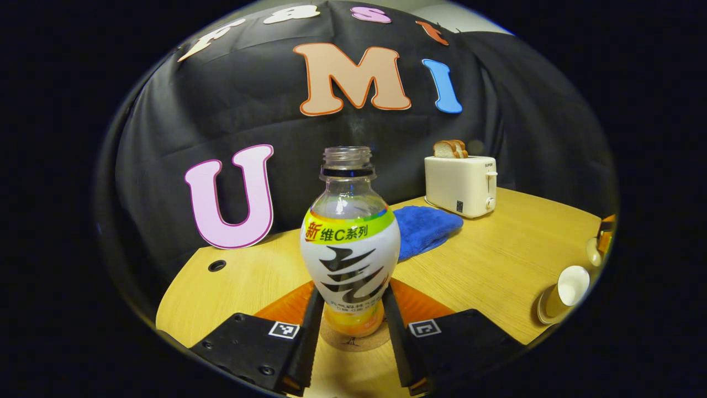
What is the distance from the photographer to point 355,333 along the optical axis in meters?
0.125

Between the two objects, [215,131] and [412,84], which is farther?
[412,84]

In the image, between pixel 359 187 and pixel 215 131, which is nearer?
pixel 359 187

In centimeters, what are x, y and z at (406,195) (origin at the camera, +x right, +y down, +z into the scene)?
(17.8, -2.8, 56.9)

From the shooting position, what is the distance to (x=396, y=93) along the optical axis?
427 mm

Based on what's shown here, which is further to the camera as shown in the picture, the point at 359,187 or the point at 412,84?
the point at 412,84

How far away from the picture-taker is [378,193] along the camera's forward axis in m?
0.535

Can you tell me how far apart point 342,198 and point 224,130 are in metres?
0.466

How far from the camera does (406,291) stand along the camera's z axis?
10.7 cm

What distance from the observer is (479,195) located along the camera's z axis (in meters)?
0.338

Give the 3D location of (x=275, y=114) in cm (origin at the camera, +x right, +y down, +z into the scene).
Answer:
(-19.7, -25.6, 36.4)

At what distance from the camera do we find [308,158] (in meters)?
0.434

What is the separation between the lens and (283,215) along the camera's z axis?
0.467 meters

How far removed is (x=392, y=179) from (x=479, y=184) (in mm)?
267

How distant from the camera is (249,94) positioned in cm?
31.7

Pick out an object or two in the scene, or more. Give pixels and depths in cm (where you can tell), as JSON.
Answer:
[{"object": "round cork coaster", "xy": [353, 340]}, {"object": "wooden table", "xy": [496, 265], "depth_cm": 20.0}, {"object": "water bottle", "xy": [350, 244]}, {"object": "teacup", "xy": [564, 293]}]

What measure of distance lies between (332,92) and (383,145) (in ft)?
0.740

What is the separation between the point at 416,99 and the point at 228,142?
58.2 cm
